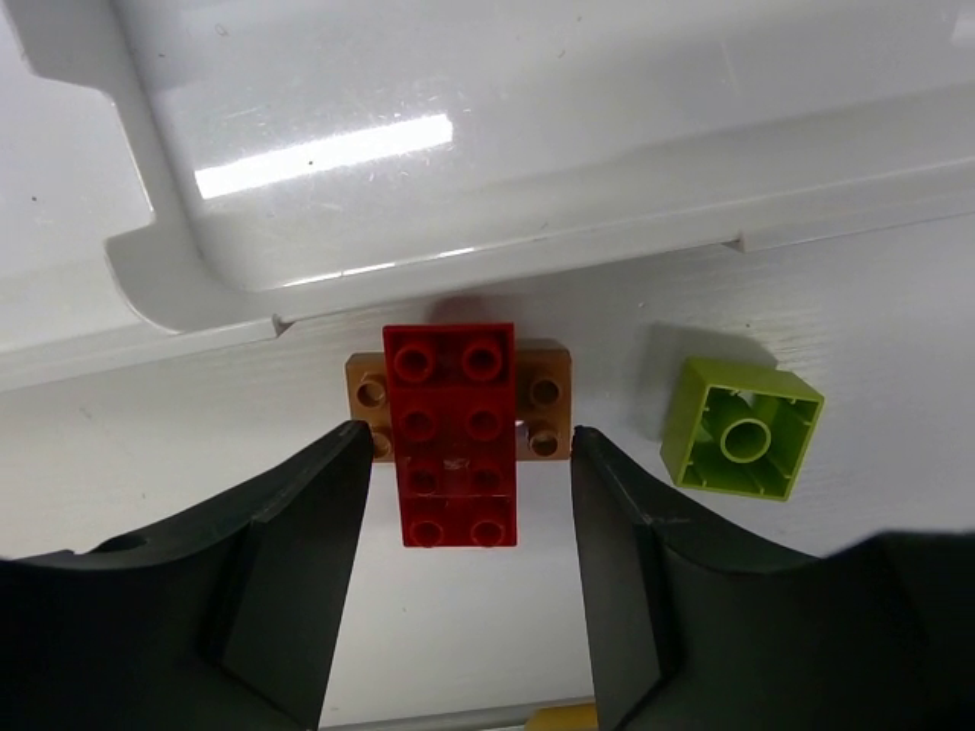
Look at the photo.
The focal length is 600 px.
<question>width of the red lego? Report lengths in cm. Number only.</question>
<answer>3.1</answer>
